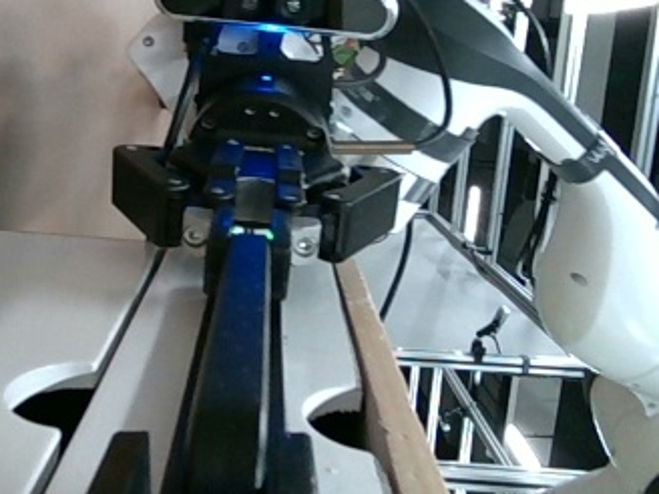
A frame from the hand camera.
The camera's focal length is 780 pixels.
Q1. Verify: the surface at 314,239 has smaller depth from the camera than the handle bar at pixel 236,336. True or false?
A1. false

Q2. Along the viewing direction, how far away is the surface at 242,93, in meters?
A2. 0.339

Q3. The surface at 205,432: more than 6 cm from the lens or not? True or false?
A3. true

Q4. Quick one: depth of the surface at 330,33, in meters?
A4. 0.350

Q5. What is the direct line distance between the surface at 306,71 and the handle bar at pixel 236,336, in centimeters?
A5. 21.0

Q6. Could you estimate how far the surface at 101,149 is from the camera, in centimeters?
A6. 74.6

